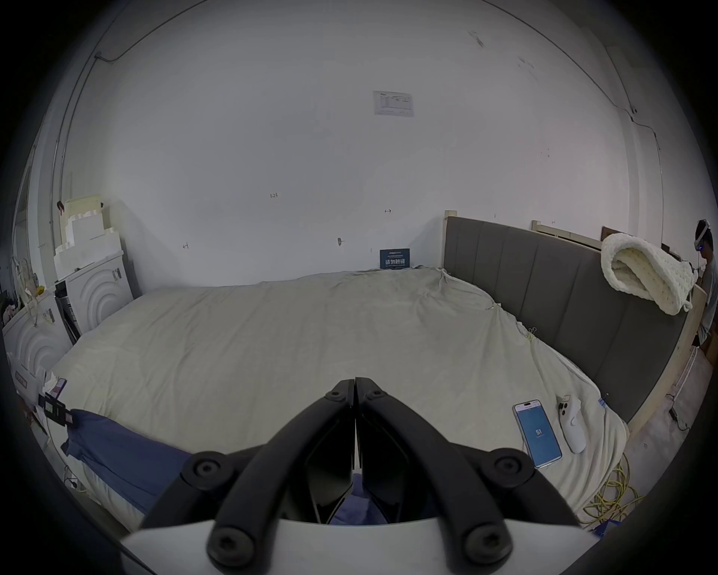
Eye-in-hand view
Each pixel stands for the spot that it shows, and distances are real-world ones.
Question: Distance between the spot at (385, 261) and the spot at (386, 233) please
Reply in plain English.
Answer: approx 15.9 centimetres

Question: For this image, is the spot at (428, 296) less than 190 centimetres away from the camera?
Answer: yes

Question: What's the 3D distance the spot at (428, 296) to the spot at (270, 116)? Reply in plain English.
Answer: roughly 121.2 centimetres

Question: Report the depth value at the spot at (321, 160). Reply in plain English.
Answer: It's 97.1 centimetres away.

